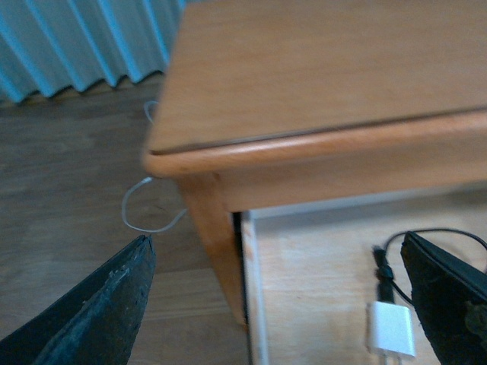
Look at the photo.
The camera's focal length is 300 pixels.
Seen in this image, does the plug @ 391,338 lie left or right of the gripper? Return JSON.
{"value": "right"}
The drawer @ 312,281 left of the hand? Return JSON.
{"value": false}
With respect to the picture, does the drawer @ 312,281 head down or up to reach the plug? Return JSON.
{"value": "down"}
